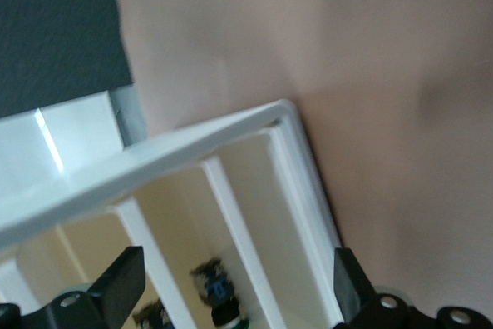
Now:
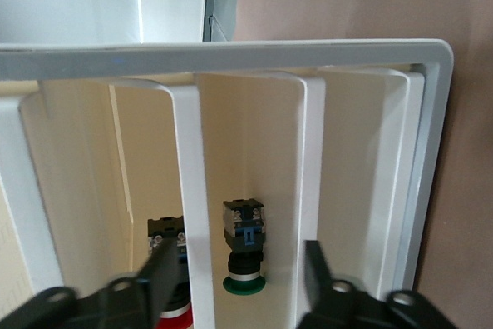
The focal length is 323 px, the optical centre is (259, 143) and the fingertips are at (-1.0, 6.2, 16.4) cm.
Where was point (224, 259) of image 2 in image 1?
[208, 318]
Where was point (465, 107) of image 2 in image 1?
[316, 131]
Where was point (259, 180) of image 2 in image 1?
[210, 241]
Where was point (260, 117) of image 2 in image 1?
[191, 194]
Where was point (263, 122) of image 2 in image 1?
[193, 196]
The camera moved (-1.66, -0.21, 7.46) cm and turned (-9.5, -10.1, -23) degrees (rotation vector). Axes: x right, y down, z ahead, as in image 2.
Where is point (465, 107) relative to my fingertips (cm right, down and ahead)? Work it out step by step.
In image 1: (316, 131)
Lens distortion: small
With the camera's turn undone = (316, 131) rotated by (9.5, 10.1, 23) degrees = (388, 113)
Shift in x = 388 - 465 = -77 px
Pixels from centre = 388 - 259 = 129 px
Depth = (focal length * move right - pixels from centre * move ahead) / shift = (323 * (-1.66) - 129 * 7.46) / (-77) = (-536.18 - 962.34) / (-77) = -1498.52 / (-77) = 19.5 cm
Right of the camera = (x - centre x) * depth / focal length = (465 - 259) * 19.5 / 323 = 12.4 cm
Down from the camera = (y - centre y) * depth / focal length = (107 - 143) * 19.5 / 323 = -2.2 cm
From the fingertips = (right, down, depth) - fingertips = (12.4, -2.2, 19.5) - (-1.0, 6.2, 16.4) = (13.4, -8.4, 3.1) cm
Between the fingers? no
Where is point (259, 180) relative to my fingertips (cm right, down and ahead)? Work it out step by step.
In image 1: (210, 241)
Lens distortion: small, but the parallax is too slight for a reliable depth
Estimated depth ~ 28.0 cm
Right of the camera = (x - centre x) * depth / focal length = (259 - 259) * 28.0 / 323 = 0.0 cm
Down from the camera = (y - centre y) * depth / focal length = (180 - 143) * 28.0 / 323 = 3.2 cm
From the fingertips = (right, down, depth) - fingertips = (0.0, 3.2, 28.0) - (-1.0, 6.2, 16.4) = (1.0, -3.0, 11.6) cm
Between the fingers? no
